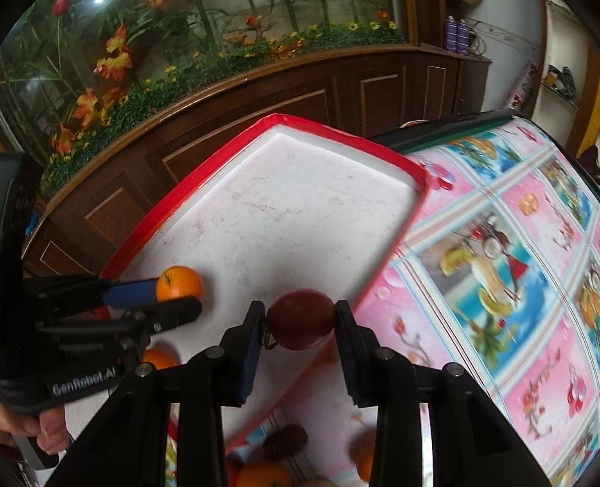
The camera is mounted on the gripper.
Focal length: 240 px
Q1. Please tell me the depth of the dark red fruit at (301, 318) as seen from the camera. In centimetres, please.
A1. The dark red fruit at (301, 318) sits 11 cm from the camera.

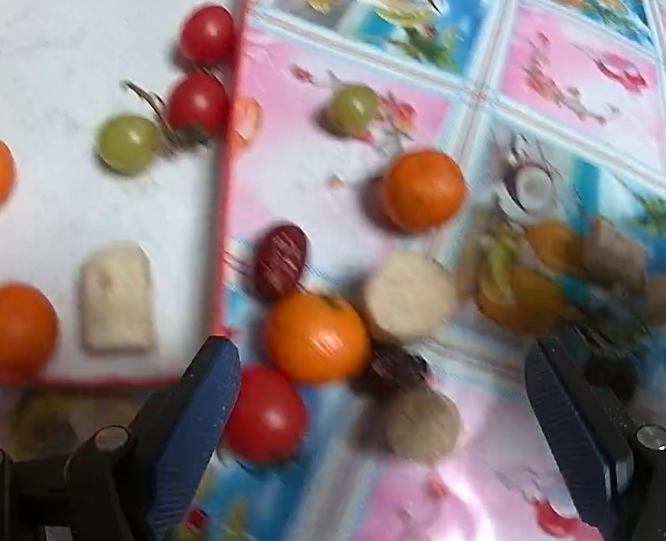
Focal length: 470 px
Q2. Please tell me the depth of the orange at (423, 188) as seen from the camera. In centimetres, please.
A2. The orange at (423, 188) sits 18 cm from the camera.

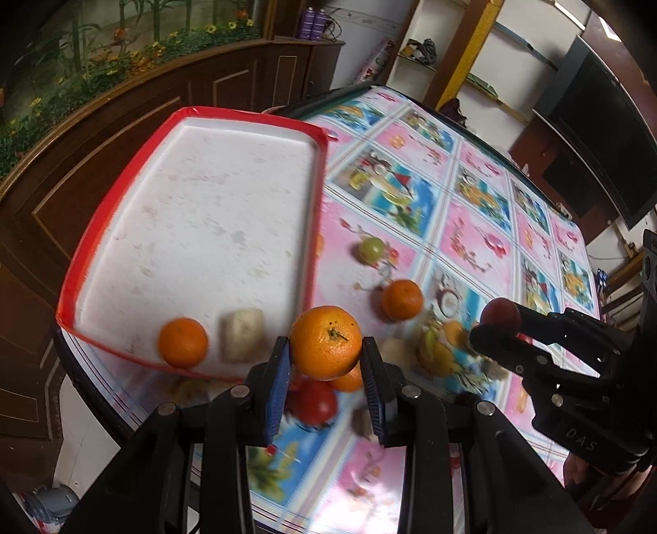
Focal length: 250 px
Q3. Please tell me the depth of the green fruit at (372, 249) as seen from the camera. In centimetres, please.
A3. The green fruit at (372, 249) sits 22 cm from the camera.

